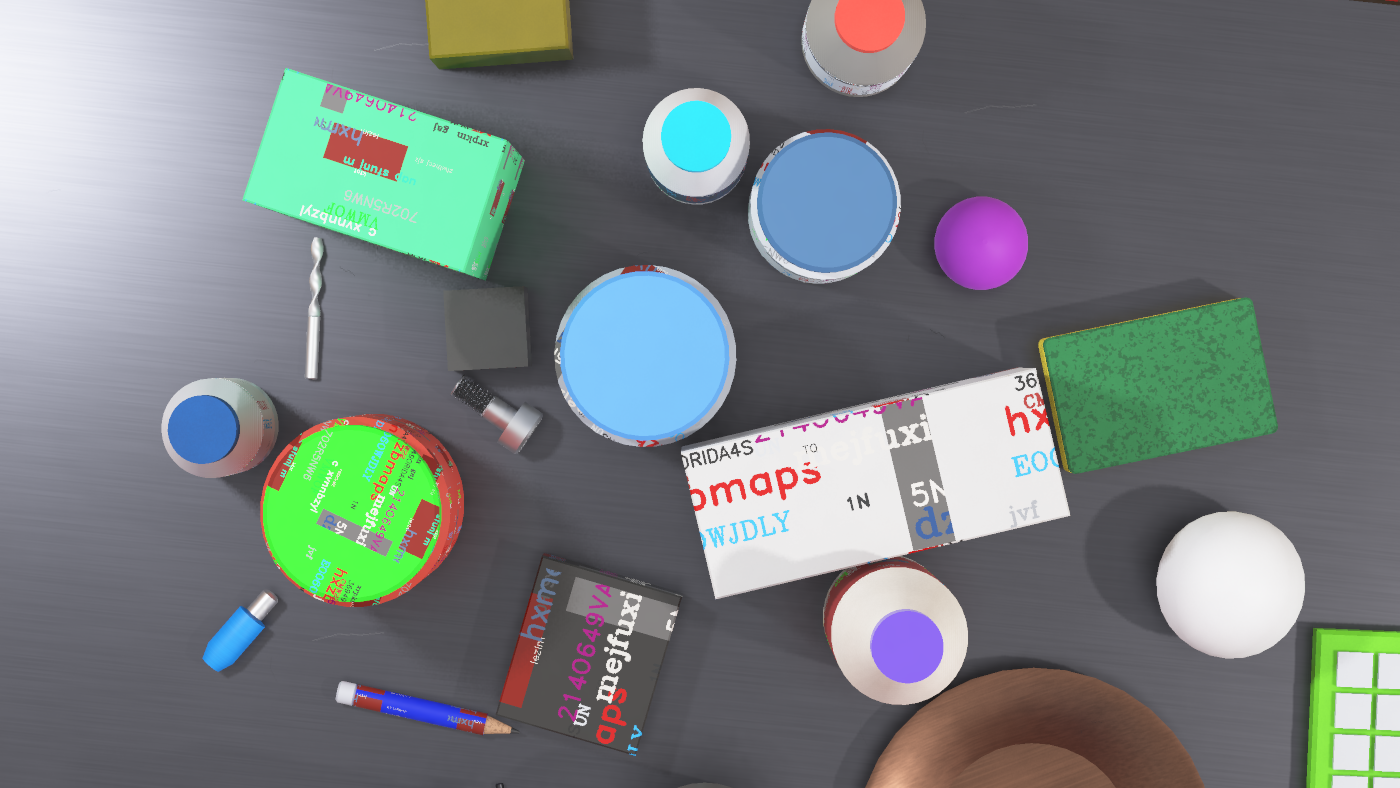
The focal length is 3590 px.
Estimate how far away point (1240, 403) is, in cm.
163.6
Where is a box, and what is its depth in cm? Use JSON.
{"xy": [874, 481], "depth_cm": 156.8}
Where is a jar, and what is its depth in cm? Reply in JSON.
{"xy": [645, 355], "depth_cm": 156.5}
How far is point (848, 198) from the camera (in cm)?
154.6
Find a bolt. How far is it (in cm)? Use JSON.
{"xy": [500, 414], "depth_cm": 164.8}
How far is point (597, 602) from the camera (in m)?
1.640
